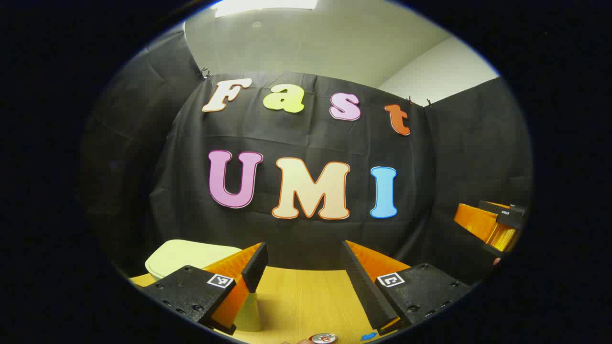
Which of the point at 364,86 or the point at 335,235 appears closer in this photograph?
the point at 335,235

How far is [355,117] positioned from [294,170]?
0.466 m

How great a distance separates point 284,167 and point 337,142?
0.290 metres

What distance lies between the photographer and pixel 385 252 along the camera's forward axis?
60.8 centimetres

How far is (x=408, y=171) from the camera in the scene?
695mm

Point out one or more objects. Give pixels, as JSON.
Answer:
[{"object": "pop can", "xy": [323, 338]}, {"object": "bin", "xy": [187, 253]}]

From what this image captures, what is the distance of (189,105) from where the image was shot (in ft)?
2.169

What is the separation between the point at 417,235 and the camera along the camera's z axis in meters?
0.586

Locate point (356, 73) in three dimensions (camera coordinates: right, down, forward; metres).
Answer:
(0.693, -1.562, 1.549)

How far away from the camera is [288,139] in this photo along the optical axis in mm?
698

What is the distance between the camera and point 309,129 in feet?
2.363

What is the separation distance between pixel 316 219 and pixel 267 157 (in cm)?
38.4

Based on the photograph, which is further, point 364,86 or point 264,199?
point 364,86

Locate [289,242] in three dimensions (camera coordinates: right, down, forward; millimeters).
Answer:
(-71, 351, 628)

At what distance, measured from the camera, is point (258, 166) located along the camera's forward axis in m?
0.663

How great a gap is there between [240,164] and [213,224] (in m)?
0.370

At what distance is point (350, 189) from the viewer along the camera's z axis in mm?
676
